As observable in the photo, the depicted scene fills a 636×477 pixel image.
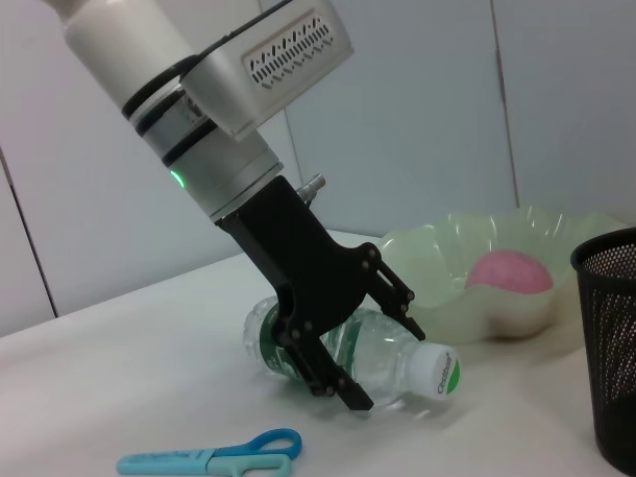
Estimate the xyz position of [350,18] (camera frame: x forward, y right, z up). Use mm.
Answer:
(742, 38, 257)

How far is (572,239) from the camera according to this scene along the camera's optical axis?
54.6 centimetres

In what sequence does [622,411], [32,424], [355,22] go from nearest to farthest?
1. [622,411]
2. [32,424]
3. [355,22]

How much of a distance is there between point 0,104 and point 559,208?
25.08 inches

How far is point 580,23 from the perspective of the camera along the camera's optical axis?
1.678 ft

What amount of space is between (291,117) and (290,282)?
596mm

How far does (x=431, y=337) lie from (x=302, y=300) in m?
0.149

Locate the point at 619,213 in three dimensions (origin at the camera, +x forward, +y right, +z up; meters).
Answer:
(0.535, 0.255, 0.021)

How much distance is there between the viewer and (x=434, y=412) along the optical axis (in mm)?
394

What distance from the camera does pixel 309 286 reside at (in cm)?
36.7

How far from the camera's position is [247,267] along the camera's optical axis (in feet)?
2.710

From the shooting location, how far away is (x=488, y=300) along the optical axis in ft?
1.404

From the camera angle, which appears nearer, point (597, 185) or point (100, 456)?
point (100, 456)

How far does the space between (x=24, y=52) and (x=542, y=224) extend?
62.0cm

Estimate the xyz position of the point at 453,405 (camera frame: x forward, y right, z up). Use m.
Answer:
(0.398, 0.085, -0.105)

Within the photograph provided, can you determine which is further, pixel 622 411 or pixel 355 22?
pixel 355 22

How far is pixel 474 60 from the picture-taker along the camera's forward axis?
2.007 feet

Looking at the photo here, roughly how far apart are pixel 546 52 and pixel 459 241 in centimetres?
18.4

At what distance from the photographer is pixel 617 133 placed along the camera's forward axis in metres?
0.514

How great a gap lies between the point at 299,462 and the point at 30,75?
61.2 cm

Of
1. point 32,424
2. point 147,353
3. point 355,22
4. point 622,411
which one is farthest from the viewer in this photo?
point 355,22

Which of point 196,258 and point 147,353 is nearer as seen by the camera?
point 147,353

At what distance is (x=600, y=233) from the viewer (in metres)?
0.524
